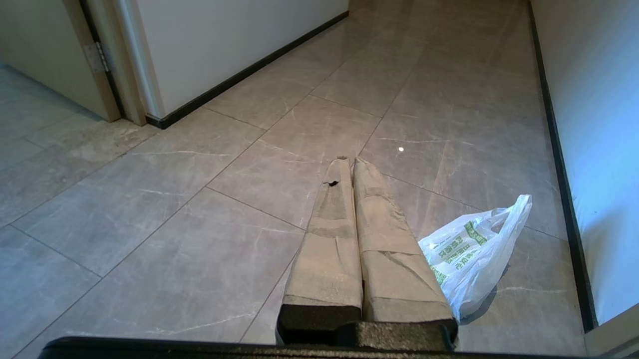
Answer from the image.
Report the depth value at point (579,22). 1.847 meters.
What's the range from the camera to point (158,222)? 0.991 meters.
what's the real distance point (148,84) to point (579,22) 2.292 meters.
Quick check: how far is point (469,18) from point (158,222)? 3.391 meters.
